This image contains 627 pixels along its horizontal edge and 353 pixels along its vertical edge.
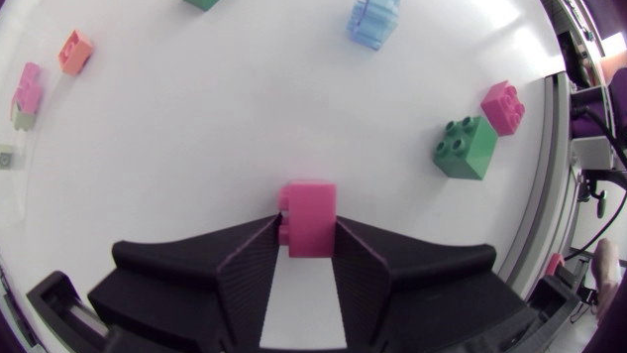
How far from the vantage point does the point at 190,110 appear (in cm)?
11.2

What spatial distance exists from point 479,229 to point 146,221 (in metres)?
0.23

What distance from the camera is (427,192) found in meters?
0.13

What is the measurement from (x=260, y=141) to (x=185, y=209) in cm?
6.0

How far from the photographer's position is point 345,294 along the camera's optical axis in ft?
0.25

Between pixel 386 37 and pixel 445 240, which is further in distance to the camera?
pixel 445 240

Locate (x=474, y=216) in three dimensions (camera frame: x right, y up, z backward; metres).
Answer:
(0.120, -0.032, -0.134)

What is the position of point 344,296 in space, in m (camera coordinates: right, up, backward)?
(0.012, -0.047, -0.079)

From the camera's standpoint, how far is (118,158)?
107mm

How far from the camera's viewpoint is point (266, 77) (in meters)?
0.12

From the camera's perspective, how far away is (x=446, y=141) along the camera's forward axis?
121mm

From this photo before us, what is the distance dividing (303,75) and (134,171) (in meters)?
0.12

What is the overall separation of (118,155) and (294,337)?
17.1 centimetres

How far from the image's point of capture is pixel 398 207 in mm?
127

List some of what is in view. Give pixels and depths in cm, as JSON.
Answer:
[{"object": "pink brick", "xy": [312, 212], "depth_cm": 9.4}]

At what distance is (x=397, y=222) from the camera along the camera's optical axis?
0.417ft

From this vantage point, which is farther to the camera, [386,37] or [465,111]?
[465,111]
